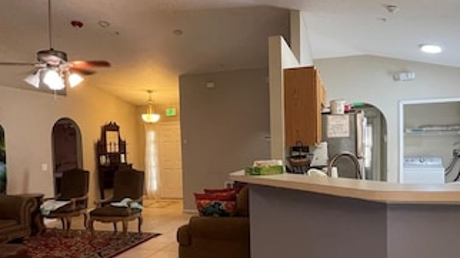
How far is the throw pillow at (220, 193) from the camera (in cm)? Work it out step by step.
Opposite edges: (202, 193), (236, 193)
Actual span ~ 37.6 cm
Span in the image = 236 - 202 = 34 px
Focal length ~ 390 px
Distance = focal length * actual span / span in the image = 390 * 37.6 / 34 = 431.3 cm
